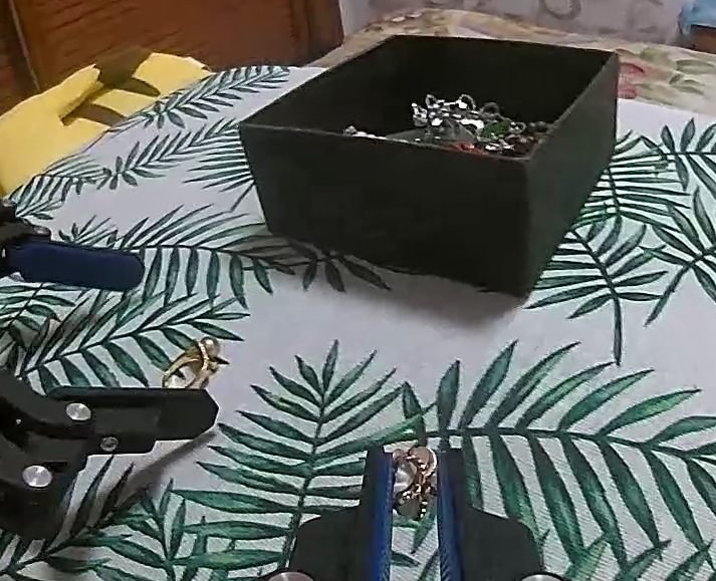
<question>In this photo, does point (328, 317) lie less than 4 in from the point the shot was taken from?</question>
<answer>no</answer>
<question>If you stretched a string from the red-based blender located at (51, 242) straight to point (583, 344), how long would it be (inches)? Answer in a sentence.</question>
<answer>This photo doesn't show any red-based blender.</answer>
<question>Check whether the distance from the camera to point (202, 386) is below 5 in.</question>
<answer>no</answer>
